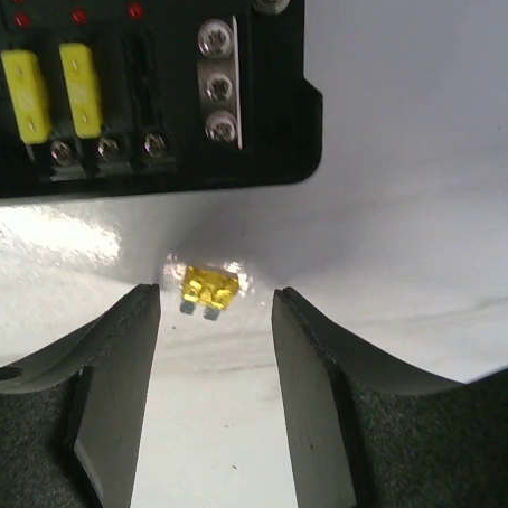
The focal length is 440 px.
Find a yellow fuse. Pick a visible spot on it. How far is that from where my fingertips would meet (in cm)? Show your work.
Where the fingertips would meet: pixel (206, 295), depth ≈ 14.9 cm
Yellow fuse: pixel (25, 82), depth ≈ 9.4 cm
Forward = object depth - fingertip depth = 9.4 - 14.9 = -5.5 cm
Right of the fingertips ≈ -3.7 cm
Down from the fingertips ≈ -5.3 cm
Distance = √(forward² + right² + down²) = √((-5.5)² + (-3.7)² + (-5.3)²) = 8.5 cm
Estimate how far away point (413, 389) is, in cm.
6.3
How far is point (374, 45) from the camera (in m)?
0.121
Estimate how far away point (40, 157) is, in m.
0.105
